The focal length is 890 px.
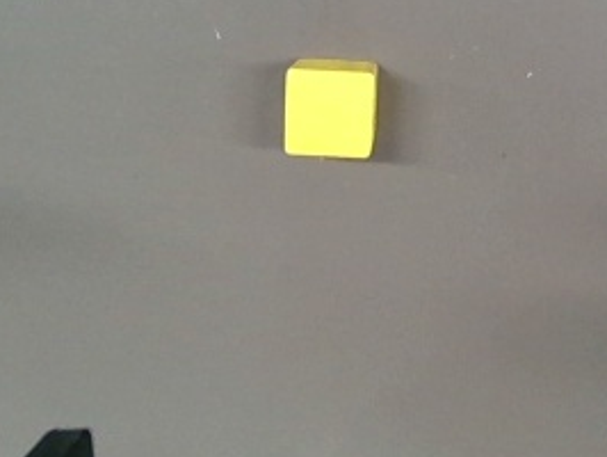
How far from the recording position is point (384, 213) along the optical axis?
0.563 m

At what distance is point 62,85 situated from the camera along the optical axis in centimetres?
56.7

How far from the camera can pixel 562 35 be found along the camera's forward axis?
1.677 ft

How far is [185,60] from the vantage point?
55.1cm

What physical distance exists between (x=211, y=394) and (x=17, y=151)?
202 millimetres

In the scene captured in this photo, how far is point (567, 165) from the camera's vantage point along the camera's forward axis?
21.08 inches

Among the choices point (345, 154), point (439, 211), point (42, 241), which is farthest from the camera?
point (42, 241)

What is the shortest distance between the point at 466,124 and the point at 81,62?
0.242m

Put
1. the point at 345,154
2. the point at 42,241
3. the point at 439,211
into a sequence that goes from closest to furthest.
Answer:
the point at 345,154 → the point at 439,211 → the point at 42,241

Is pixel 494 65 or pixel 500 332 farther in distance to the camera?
pixel 500 332

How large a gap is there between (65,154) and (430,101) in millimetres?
233

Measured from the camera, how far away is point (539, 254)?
21.88 inches

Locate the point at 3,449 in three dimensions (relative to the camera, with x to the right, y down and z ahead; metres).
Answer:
(-0.203, 0.149, 0.655)

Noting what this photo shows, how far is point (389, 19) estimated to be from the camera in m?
0.524

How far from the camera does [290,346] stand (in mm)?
600

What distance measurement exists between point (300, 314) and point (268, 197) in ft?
0.266

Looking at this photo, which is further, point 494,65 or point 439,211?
point 439,211

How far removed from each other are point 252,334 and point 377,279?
0.092 metres

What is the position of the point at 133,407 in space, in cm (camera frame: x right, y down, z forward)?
(-11.2, 11.9, 63.1)

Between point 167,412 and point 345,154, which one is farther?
point 167,412

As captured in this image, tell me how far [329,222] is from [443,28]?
5.63 inches

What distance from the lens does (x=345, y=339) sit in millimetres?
593

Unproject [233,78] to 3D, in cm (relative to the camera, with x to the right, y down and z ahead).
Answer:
(-4.2, -9.3, 55.0)
